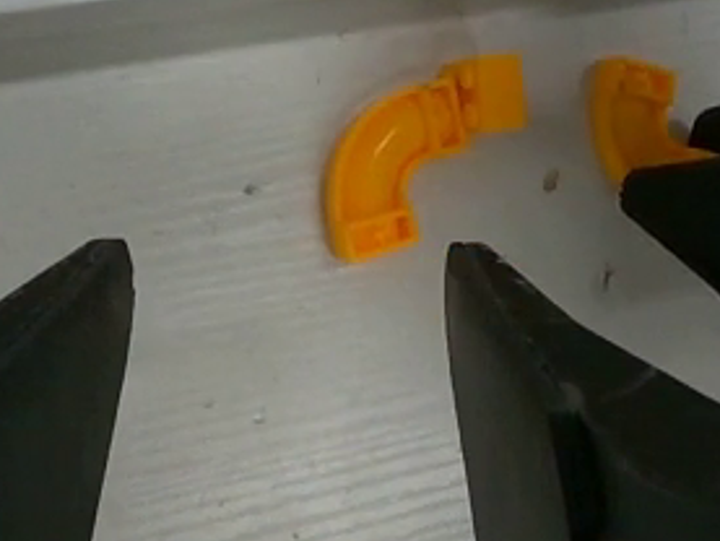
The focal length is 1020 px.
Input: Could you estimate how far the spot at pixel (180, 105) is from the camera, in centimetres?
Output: 20.0 centimetres
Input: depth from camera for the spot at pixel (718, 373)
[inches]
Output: 10.0 inches
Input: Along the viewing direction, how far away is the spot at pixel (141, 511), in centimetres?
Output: 20.5 centimetres
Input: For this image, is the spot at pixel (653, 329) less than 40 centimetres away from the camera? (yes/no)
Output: yes
